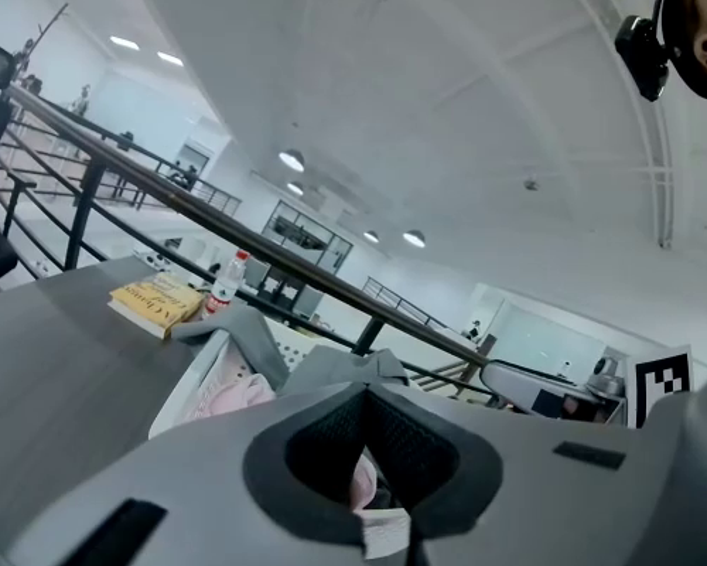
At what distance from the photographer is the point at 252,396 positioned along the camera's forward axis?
0.703ft

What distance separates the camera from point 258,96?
2947mm

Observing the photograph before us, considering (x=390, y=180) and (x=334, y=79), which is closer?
(x=334, y=79)

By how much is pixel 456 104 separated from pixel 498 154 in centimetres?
98.4

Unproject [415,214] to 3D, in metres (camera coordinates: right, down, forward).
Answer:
(1.609, -1.808, 5.321)

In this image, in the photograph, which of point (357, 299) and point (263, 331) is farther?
point (357, 299)

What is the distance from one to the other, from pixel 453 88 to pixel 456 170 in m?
1.52

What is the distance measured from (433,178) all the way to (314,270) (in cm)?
402.0

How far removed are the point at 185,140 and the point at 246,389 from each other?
607.8cm

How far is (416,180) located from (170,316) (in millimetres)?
4696

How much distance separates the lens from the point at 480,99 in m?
1.91

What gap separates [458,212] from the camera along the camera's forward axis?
14.059ft

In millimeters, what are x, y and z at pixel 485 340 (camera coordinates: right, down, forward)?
(2299, 1018, 3303)

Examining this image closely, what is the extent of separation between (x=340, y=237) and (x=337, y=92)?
4.52 meters

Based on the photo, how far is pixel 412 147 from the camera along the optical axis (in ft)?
11.06

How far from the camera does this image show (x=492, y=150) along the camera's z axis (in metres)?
2.49

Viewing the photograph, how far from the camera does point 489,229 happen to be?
4.01 m

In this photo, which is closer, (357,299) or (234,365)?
(234,365)

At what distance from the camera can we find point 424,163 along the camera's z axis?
3573 mm

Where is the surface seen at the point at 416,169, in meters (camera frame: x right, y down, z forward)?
(1.236, -2.268, 3.830)

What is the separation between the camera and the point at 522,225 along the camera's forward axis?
131.95 inches

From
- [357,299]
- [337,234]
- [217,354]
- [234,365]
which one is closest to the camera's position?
[217,354]

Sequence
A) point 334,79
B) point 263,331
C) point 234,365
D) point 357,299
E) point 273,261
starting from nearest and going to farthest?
point 234,365, point 263,331, point 273,261, point 357,299, point 334,79
